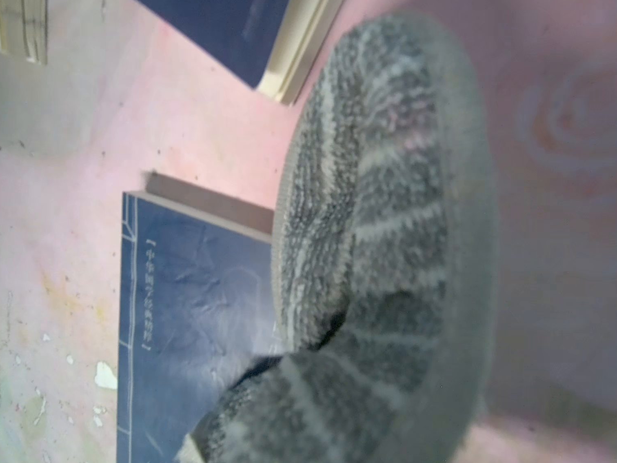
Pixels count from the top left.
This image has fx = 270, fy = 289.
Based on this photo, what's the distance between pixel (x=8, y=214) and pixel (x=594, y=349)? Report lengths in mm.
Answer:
Just about 278 millimeters.
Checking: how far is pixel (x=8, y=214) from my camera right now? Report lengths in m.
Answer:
About 0.168 meters.
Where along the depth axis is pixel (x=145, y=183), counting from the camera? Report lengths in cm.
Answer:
12.5 centimeters from the camera.
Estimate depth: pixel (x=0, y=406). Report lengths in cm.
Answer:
The camera is 22.5 centimeters from pixel (x=0, y=406).
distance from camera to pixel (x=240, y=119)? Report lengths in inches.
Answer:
I'd estimate 4.0 inches.
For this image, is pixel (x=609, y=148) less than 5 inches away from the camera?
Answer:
Yes
